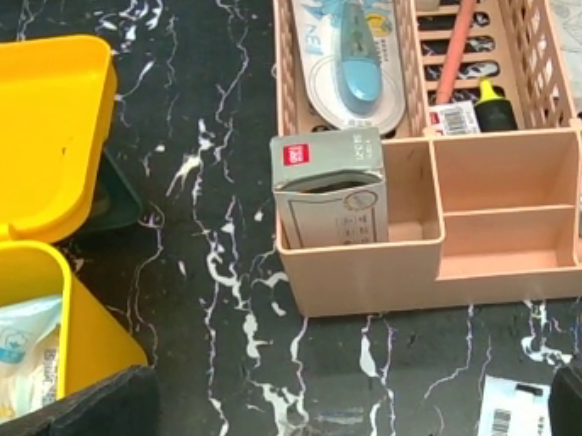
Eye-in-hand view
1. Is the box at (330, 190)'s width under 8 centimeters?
yes
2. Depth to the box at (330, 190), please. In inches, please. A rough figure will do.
It's about 13 inches away.
